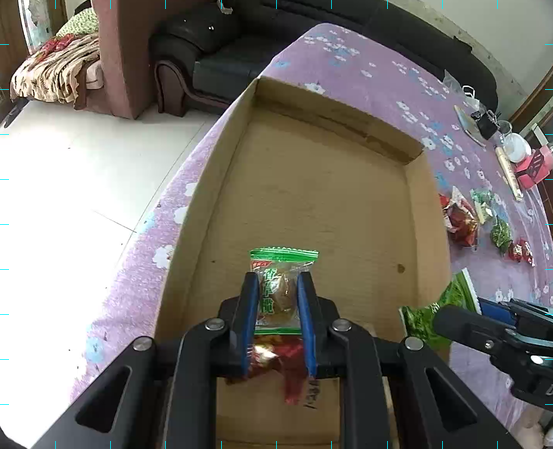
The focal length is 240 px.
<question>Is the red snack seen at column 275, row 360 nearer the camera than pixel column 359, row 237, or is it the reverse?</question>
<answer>red snack seen at column 275, row 360</answer>
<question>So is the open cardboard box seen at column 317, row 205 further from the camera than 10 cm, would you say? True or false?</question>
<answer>true</answer>
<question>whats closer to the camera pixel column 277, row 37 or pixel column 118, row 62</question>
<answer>pixel column 118, row 62</answer>
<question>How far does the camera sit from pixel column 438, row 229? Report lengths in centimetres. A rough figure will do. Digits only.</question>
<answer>19</answer>
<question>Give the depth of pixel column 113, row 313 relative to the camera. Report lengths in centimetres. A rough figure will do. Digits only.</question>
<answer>13</answer>
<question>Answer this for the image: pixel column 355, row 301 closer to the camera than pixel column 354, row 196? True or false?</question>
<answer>true</answer>
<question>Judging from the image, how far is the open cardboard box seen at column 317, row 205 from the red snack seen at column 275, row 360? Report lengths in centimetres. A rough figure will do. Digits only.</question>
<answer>12</answer>
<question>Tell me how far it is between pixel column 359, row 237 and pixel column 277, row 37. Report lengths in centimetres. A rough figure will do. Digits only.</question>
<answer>134</answer>
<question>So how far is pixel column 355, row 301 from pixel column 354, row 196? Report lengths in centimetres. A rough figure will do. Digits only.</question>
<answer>9</answer>
